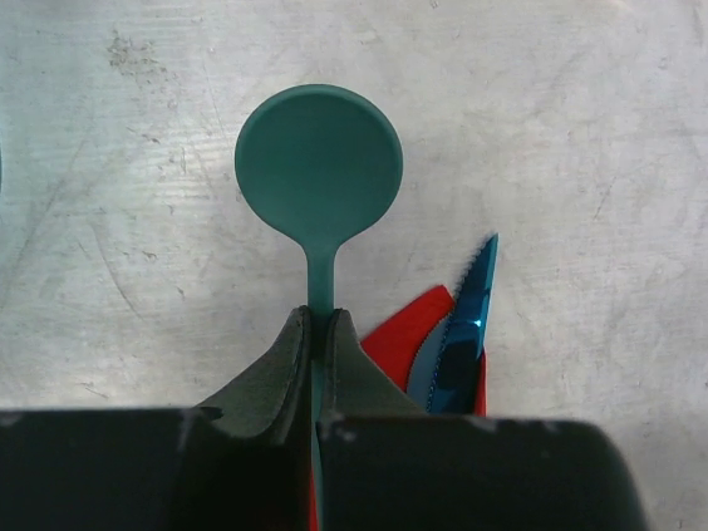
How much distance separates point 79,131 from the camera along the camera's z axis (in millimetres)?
162

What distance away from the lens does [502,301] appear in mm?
200

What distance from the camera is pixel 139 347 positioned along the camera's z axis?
0.176 m

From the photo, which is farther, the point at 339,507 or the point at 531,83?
the point at 531,83

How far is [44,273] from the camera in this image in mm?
166

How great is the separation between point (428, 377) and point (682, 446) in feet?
0.432

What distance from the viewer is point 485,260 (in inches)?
7.64

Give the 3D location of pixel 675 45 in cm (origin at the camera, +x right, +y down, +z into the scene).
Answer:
(13.0, -8.9, 19.9)

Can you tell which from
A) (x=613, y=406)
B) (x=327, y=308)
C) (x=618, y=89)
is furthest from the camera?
(x=613, y=406)

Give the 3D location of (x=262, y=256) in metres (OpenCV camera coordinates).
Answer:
(-0.033, -0.003, 0.180)

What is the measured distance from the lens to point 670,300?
0.708ft

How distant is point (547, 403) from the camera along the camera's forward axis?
0.211 metres

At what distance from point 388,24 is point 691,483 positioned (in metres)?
0.244

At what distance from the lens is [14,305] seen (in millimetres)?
166

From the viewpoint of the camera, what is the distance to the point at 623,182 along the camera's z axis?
204mm

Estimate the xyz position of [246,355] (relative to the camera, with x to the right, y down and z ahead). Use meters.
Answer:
(-0.040, 0.034, 0.184)

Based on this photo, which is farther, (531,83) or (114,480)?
(531,83)

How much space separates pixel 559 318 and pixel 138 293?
0.543 feet

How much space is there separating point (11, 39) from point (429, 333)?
6.92 inches

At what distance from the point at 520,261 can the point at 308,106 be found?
0.118 m

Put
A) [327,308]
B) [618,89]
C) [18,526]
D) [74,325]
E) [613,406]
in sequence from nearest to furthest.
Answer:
[18,526], [327,308], [74,325], [618,89], [613,406]

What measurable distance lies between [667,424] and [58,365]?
0.255m

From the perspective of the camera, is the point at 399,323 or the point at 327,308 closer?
the point at 327,308
